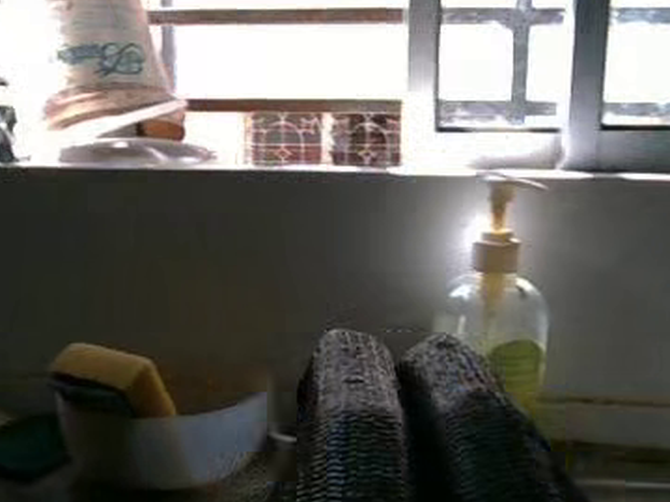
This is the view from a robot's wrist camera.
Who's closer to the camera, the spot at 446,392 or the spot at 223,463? That would be the spot at 446,392.
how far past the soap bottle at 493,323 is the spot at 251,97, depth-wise That's about 33.3cm.
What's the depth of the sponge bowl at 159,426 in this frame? Maybe 42.9cm.
